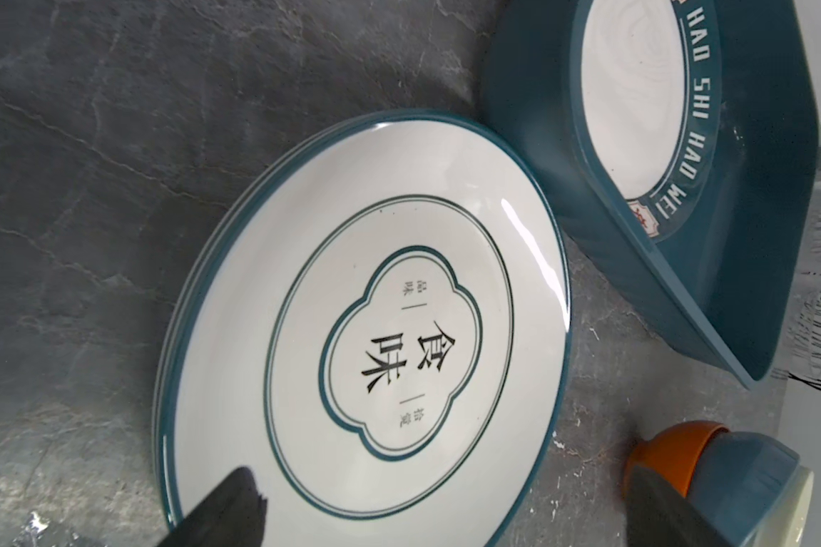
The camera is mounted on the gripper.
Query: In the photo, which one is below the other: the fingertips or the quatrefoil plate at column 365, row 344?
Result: the fingertips
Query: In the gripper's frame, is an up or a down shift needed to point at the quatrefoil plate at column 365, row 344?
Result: down
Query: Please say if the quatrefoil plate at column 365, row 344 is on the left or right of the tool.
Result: left
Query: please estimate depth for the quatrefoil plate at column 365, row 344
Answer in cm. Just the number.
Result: 19.6
